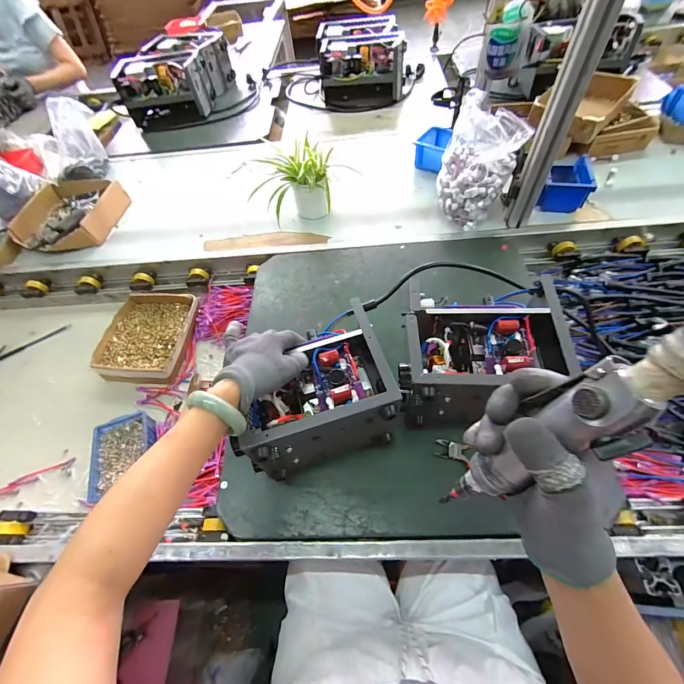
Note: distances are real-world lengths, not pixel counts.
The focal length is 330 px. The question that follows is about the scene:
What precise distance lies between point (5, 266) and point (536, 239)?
4.468 ft

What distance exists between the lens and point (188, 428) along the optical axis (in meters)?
0.33

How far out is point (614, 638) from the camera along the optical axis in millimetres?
262

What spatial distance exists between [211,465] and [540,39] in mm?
1434

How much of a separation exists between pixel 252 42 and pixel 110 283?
161.7cm

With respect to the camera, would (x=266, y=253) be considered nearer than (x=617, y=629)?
No

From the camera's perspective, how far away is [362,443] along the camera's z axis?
0.52 metres

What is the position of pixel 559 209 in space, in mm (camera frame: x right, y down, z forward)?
(505, -308, 777)

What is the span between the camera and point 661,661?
24.8 cm

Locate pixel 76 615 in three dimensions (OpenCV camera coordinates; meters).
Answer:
(-0.189, 0.194, 0.237)

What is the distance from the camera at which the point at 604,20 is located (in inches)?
18.91

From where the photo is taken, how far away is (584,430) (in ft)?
0.70

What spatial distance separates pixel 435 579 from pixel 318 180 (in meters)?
0.84

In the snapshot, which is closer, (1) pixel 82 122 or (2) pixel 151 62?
(1) pixel 82 122

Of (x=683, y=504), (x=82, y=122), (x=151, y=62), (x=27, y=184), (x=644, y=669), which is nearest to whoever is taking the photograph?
(x=644, y=669)

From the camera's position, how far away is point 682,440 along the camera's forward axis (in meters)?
0.56

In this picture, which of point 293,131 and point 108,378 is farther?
point 293,131

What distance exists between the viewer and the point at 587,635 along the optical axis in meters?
0.28

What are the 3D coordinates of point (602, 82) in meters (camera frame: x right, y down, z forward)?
(0.716, -0.711, 0.917)

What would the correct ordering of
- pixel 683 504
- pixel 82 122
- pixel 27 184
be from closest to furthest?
pixel 683 504 < pixel 27 184 < pixel 82 122

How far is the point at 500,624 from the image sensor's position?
49.2cm

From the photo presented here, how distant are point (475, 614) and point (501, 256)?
667 mm

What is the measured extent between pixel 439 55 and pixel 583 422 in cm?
171.0
